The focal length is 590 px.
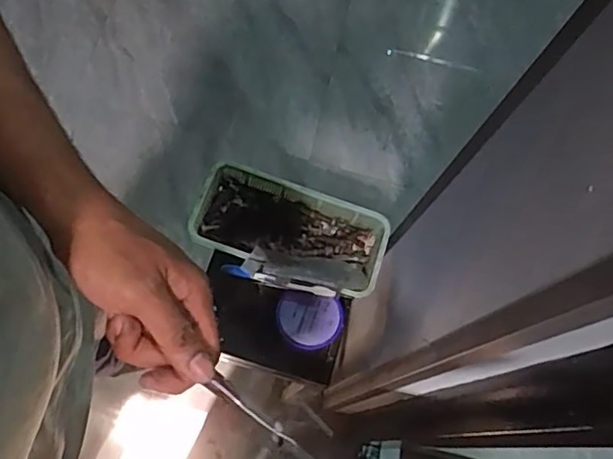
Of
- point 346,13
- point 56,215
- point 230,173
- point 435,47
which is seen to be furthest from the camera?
point 435,47

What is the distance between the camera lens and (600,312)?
0.36 metres

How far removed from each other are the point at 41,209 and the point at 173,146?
1.13 metres

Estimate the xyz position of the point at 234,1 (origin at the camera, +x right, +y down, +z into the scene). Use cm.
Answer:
(-20.1, -64.0, 163.5)

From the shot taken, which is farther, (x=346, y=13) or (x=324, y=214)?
(x=346, y=13)

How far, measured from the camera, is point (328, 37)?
158.3 centimetres

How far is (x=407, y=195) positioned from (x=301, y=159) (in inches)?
10.93

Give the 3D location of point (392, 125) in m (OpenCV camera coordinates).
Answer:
(0.219, -0.265, 1.501)

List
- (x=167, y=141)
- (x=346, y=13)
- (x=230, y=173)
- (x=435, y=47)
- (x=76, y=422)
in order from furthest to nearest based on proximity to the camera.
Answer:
1. (x=435, y=47)
2. (x=346, y=13)
3. (x=167, y=141)
4. (x=230, y=173)
5. (x=76, y=422)

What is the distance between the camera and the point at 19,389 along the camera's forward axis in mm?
285

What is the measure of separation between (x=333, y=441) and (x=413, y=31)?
109.7 centimetres

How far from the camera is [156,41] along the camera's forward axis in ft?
5.10

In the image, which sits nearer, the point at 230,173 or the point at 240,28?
the point at 230,173

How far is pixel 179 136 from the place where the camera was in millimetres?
1438

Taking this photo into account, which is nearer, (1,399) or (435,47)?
(1,399)

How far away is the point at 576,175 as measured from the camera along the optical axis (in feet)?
1.81

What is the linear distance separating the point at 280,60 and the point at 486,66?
25.97 inches

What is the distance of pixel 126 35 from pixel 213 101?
1.019ft

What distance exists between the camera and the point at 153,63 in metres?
1.53

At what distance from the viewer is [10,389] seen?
0.28m

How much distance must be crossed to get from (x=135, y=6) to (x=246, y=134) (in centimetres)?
49.1

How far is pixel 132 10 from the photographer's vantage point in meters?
1.58

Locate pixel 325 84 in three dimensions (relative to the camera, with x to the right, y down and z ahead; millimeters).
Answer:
(48, -377, 1517)
